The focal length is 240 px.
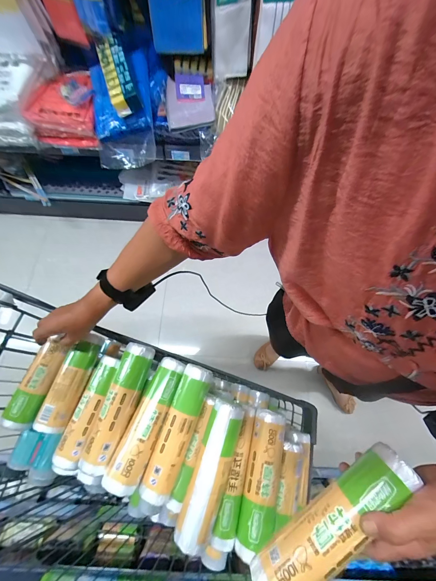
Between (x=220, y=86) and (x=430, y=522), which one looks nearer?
(x=430, y=522)

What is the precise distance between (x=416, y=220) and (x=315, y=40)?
123mm

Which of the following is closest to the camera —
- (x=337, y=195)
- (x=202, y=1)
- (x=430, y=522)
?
(x=337, y=195)

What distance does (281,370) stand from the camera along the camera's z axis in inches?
49.05

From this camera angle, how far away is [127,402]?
1.466 ft

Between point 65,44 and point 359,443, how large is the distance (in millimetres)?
2183

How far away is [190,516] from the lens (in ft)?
1.245

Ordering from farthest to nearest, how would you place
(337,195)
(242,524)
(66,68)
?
(66,68) > (242,524) > (337,195)

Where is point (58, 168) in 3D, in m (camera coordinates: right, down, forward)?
(-0.890, -0.683, 1.331)

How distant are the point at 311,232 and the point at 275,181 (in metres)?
0.058

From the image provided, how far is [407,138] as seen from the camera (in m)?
0.137

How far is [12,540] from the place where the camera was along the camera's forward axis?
661 mm

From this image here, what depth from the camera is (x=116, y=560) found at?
59.1cm

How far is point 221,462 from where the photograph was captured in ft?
1.323

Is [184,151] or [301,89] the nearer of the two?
[301,89]

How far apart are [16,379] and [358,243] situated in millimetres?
1263

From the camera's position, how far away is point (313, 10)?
13.3cm

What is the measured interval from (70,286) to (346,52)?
2.289 metres

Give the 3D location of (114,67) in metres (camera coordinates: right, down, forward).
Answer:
(-0.381, -0.819, 0.874)

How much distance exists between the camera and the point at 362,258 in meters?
0.199

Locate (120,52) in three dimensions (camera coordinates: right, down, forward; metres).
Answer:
(-0.367, -0.896, 0.898)

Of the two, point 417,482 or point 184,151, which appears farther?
point 184,151

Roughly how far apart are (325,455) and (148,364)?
41.66 inches
